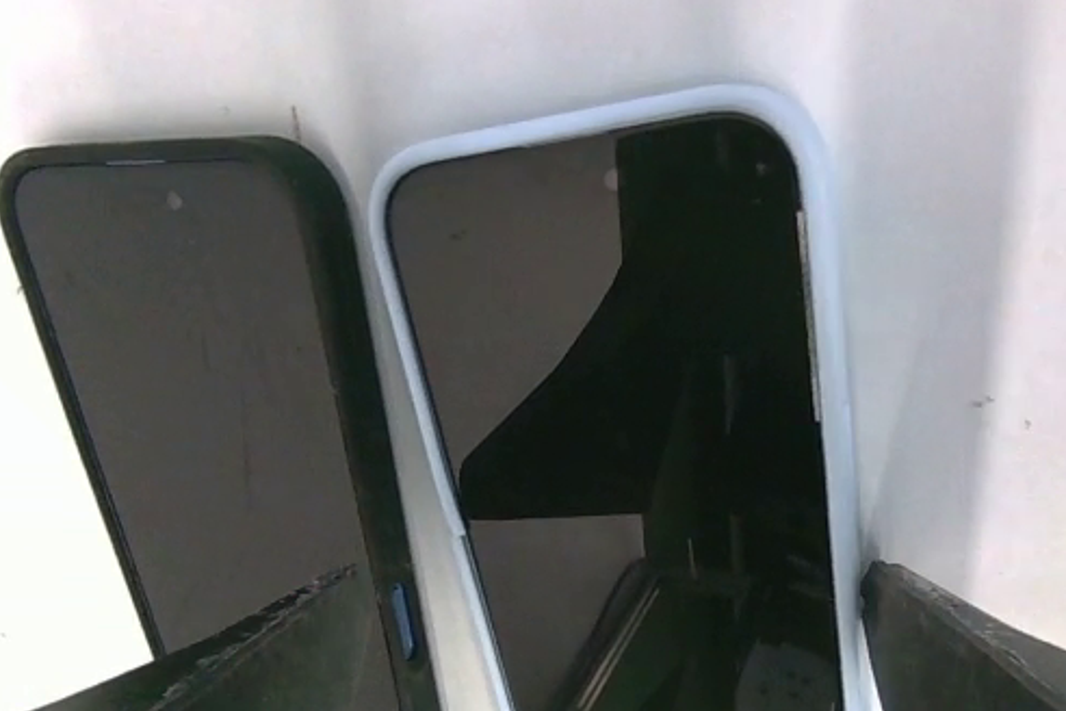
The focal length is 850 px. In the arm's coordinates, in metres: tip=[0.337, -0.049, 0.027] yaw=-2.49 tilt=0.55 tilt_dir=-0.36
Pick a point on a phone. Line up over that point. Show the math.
Phone: at (618, 477)
Spot straight below the gripper: (631, 558)
Gap right in the picture ≈ -0.002 m
Gap up in the picture ≈ 0.015 m
Picture right, in the arm's axes = (cos(yaw), sin(yaw)) = (cos(-2.49), sin(-2.49)) = (-0.795, -0.606)
Picture up, in the arm's axes = (-sin(yaw), cos(yaw)) = (0.606, -0.795)
Move = gap right · picture right + gap up · picture up = -0.002 · (-0.795, -0.606) + 0.015 · (0.606, -0.795) = (0.011, -0.011) m
New position = tip + move = (0.337, -0.049) + (0.011, -0.011) = (0.348, -0.060) m
Length of the move = √(0.011² + (-0.011)²) = 0.016 m
Lined up before moving (within 0.02 m)? 0.016 < 0.02, so yes
